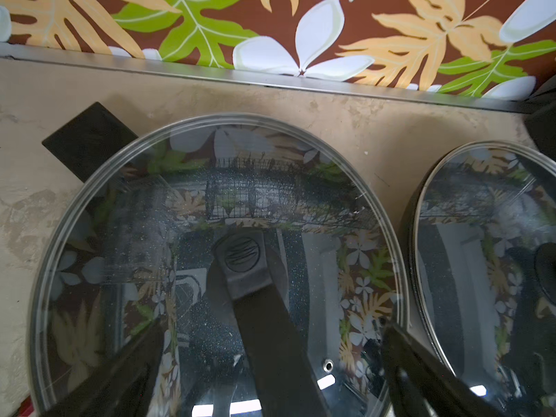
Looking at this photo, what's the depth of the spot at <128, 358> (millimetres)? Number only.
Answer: 72
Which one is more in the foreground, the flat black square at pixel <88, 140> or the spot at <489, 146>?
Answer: flat black square at pixel <88, 140>
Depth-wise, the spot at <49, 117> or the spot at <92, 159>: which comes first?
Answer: spot at <92, 159>
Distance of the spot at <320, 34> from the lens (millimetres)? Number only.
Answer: 337
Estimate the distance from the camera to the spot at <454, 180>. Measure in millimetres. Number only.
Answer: 287
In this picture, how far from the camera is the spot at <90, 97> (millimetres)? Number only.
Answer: 303
